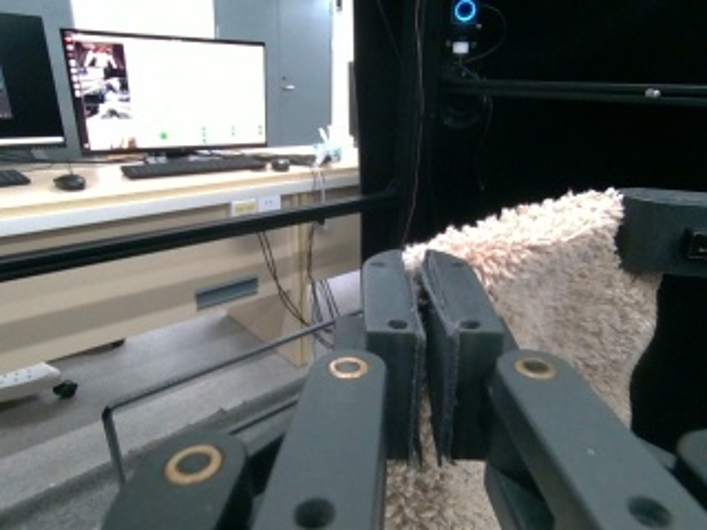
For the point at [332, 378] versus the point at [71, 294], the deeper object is the point at [71, 294].
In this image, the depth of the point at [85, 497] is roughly 4 feet.
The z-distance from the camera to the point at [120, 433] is 5 feet.
